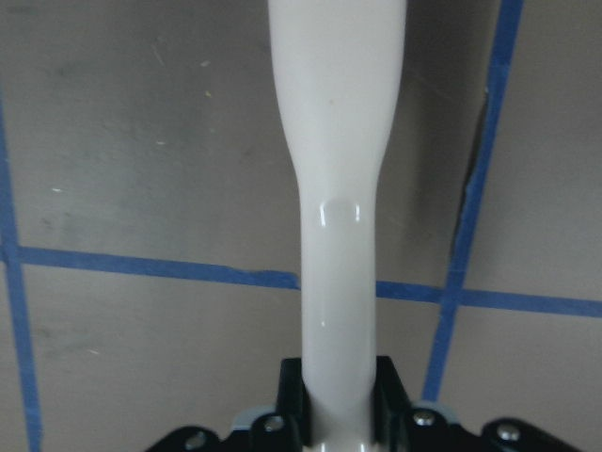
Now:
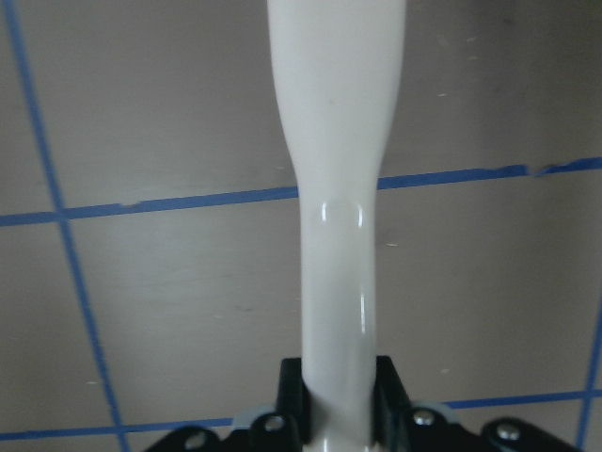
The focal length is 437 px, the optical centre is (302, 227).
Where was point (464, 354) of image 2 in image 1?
out of view
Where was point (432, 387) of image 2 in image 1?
out of view
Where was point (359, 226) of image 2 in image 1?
moved
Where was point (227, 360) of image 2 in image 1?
out of view
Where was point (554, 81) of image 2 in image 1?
hidden
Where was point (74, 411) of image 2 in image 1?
out of view
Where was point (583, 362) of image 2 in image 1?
out of view
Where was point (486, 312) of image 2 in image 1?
out of view
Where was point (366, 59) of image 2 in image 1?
moved
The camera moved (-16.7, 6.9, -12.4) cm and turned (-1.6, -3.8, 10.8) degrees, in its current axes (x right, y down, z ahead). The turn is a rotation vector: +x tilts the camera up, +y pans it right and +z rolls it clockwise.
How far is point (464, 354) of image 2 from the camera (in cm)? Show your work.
Same point in image 1: out of view, so can't triangulate
Depth ≈ 42.1 cm
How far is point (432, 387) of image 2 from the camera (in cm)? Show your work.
Same point in image 1: out of view, so can't triangulate
Depth ≈ 43.4 cm
